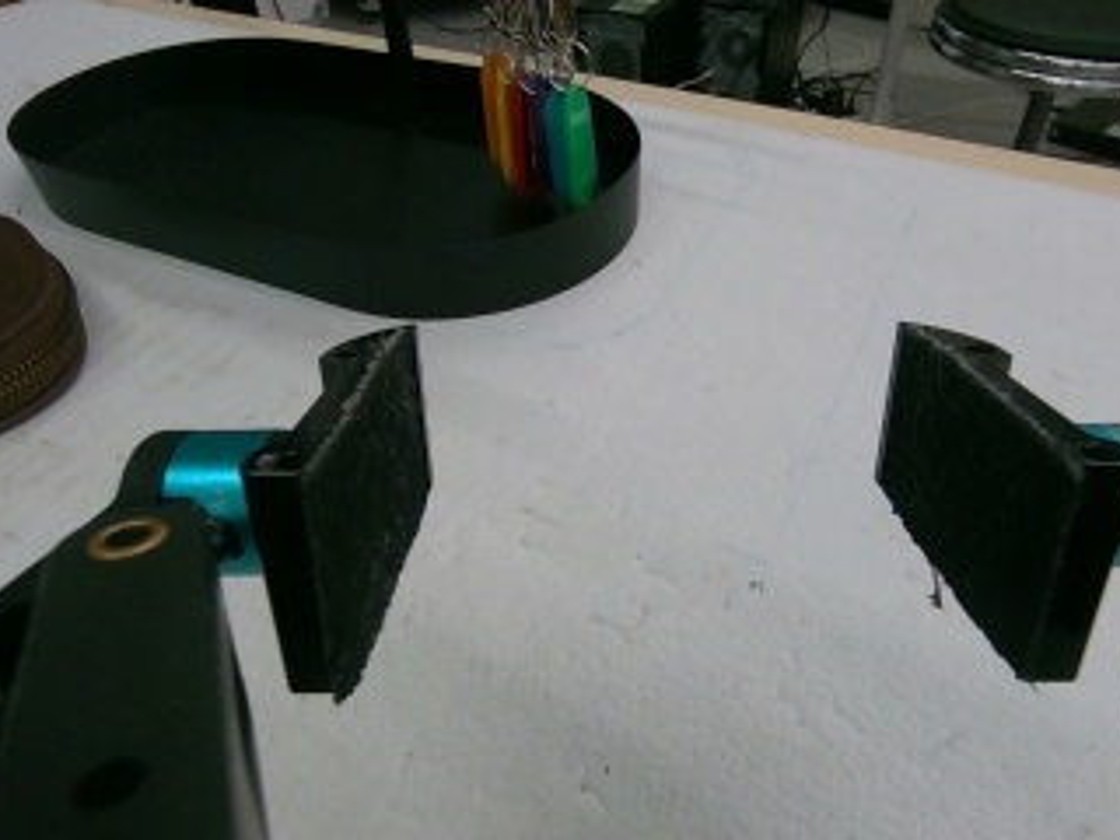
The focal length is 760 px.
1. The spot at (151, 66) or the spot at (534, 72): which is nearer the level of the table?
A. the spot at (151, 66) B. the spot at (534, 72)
A. the spot at (151, 66)
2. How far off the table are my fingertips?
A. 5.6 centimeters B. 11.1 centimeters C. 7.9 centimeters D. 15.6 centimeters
C. 7.9 centimeters
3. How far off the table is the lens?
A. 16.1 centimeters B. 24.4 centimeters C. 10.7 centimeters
A. 16.1 centimeters
